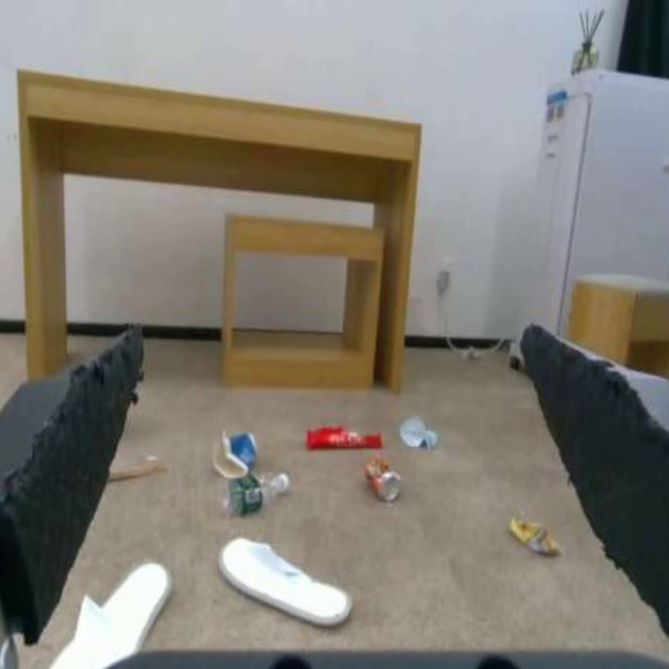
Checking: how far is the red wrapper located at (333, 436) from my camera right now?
Roughly 137 cm.
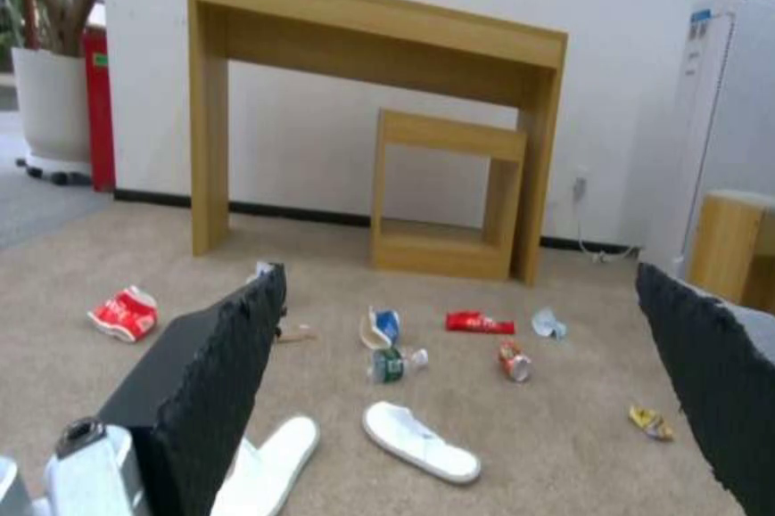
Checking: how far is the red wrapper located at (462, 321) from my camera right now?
Roughly 137 cm.
